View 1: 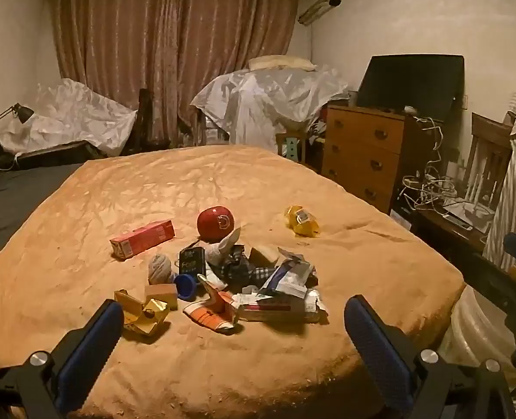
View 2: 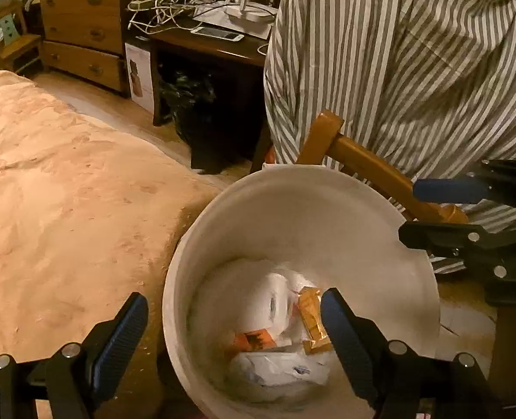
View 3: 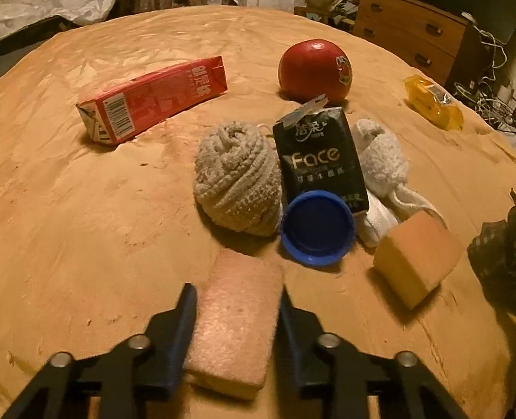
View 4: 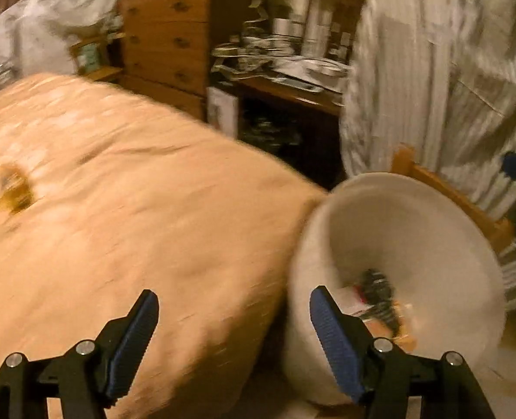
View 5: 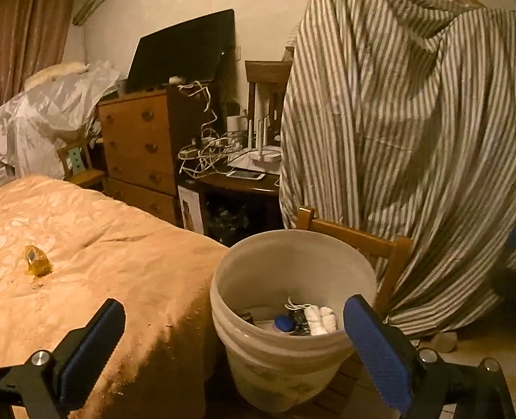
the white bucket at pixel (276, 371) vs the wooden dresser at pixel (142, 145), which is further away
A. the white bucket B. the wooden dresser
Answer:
B
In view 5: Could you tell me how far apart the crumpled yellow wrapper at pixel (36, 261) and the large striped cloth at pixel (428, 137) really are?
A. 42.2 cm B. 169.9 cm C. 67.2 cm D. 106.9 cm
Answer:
D
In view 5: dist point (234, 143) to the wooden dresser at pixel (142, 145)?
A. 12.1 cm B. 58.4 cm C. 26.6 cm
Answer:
B
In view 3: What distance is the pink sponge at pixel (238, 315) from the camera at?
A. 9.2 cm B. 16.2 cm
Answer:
A
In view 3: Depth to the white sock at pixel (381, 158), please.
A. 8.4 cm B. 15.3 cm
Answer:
B
